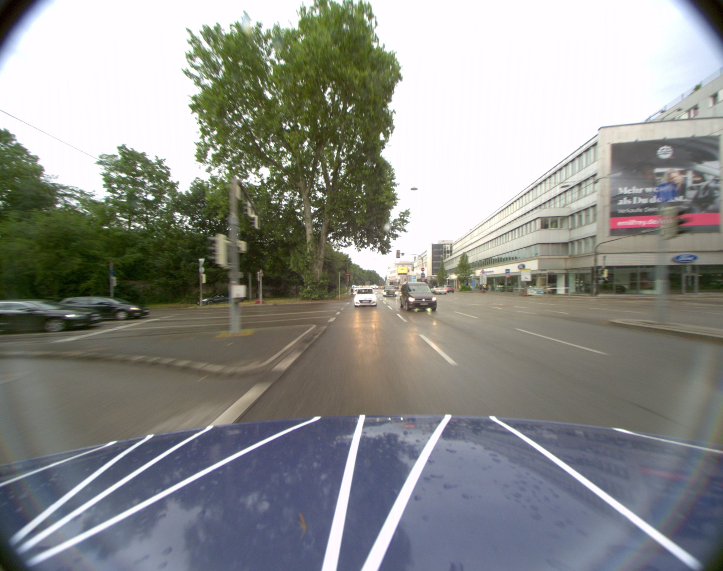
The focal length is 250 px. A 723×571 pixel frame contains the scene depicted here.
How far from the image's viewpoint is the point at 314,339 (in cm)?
828

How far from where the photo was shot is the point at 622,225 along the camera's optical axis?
91.2 feet

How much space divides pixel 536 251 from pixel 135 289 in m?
49.2

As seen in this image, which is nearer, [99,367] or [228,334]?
[99,367]

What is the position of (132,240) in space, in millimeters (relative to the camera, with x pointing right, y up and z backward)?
(-25477, 5242, -28019)

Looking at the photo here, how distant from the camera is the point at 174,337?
9.86 meters

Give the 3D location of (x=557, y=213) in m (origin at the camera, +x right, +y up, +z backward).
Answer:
(25.79, 9.96, -33.64)

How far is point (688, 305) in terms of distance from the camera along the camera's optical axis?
1675cm

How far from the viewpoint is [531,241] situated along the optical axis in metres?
36.2

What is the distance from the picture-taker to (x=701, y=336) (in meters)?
6.41

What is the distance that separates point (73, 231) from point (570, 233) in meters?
54.8

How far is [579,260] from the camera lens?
103 ft

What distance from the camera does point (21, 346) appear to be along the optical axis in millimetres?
8873

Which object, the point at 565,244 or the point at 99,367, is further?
the point at 565,244

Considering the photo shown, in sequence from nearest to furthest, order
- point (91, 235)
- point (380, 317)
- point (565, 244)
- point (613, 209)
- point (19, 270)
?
point (380, 317)
point (19, 270)
point (91, 235)
point (613, 209)
point (565, 244)

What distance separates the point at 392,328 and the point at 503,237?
1784 inches

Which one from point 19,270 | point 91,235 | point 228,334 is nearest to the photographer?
point 228,334

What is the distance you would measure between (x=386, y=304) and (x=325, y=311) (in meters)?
6.53

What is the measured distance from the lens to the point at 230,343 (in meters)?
7.56

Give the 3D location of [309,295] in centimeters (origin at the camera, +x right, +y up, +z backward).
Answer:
(-577, -74, -2741)

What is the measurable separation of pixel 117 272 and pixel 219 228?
11.9 metres

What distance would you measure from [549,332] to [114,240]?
3733 centimetres
